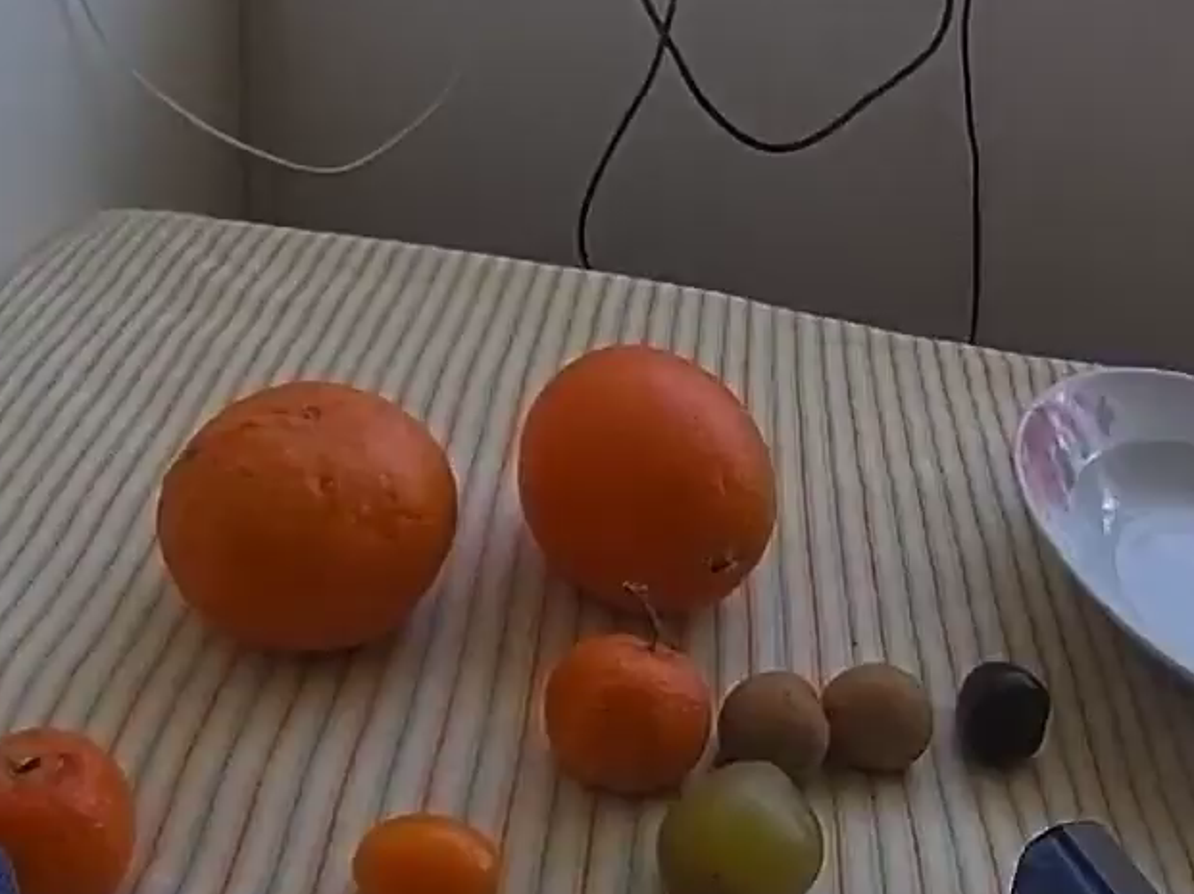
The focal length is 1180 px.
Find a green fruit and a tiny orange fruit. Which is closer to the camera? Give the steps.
Green fruit: at (737, 839), depth ≈ 22.0 cm
Tiny orange fruit: at (620, 708), depth ≈ 24.6 cm
Compare the depths: 22.0 < 24.6
Answer: green fruit
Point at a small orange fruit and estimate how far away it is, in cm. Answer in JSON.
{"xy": [43, 794], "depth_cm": 20.8}
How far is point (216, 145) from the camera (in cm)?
60.8
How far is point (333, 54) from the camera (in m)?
0.608
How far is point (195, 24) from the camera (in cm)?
55.1
